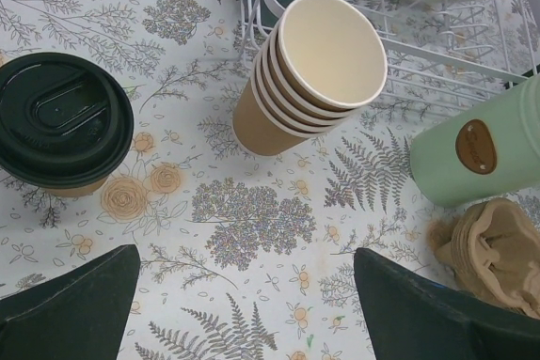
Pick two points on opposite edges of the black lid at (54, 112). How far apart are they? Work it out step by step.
True span ≈ 8.2 cm
Opposite edges: (46, 186), (62, 53)
Span in pixels = √((62 − 46)² + (186 − 53)²) = 134 px
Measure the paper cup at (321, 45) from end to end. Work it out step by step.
True span ≈ 8.6 cm
Opposite edges: (285, 9), (375, 98)
Span in pixels = √((375 − 285)² + (98 − 9)²) = 127 px
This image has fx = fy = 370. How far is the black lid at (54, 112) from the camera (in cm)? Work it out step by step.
Distance from the camera = focal length × true span ÷ span in pixels = 370 × 8.2 ÷ 134 = 22.6 cm
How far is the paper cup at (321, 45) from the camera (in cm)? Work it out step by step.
Distance from the camera = focal length × true span ÷ span in pixels = 370 × 8.6 ÷ 127 = 25.1 cm
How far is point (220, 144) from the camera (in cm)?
36.8
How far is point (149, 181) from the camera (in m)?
0.334
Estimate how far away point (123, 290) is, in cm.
13.4
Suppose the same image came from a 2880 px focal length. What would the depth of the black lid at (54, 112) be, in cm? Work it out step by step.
Distance from the camera = focal length × true span ÷ span in pixels = 2880 × 8.2 ÷ 134 = 176.2 cm
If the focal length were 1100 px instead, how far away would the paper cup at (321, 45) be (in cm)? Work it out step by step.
Distance from the camera = focal length × true span ÷ span in pixels = 1100 × 8.6 ÷ 127 = 74.5 cm
